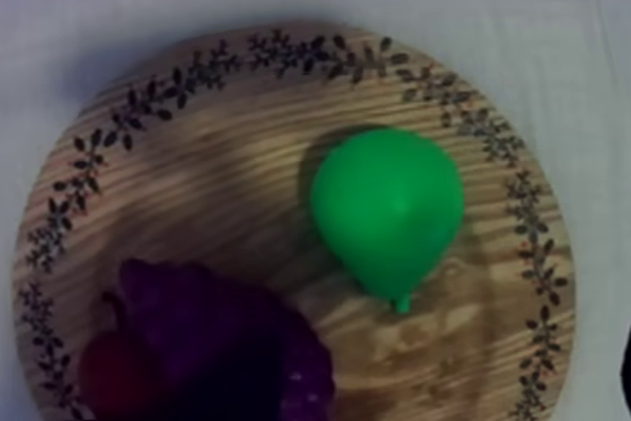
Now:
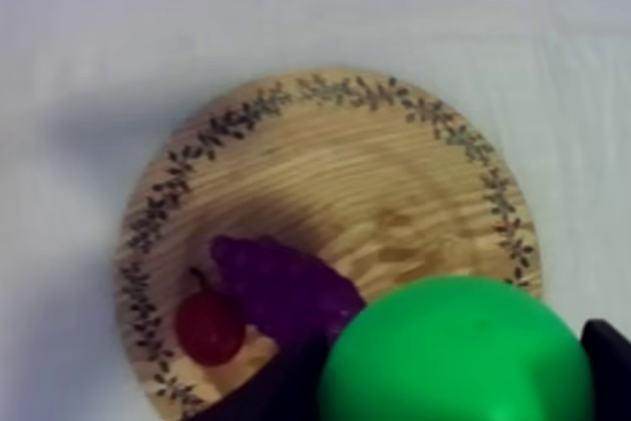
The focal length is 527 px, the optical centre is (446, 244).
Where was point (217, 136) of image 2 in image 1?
[136, 115]
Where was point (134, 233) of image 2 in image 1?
[33, 245]
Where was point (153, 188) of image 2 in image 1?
[55, 187]
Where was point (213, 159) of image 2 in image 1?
[130, 147]
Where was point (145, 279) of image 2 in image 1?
[48, 306]
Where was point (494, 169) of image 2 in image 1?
[523, 173]
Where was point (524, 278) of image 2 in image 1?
[552, 319]
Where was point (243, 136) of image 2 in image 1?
[170, 115]
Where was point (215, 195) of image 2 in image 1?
[134, 197]
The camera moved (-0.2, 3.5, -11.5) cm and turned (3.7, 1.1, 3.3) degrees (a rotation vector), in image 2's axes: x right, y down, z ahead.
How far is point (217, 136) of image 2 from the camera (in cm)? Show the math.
In image 1: (136, 115)
Lens distortion: too large to triangulate
Depth: about 34.4 cm
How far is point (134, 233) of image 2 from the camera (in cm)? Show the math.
In image 1: (33, 245)
Lens distortion: too large to triangulate
Depth: about 32.7 cm
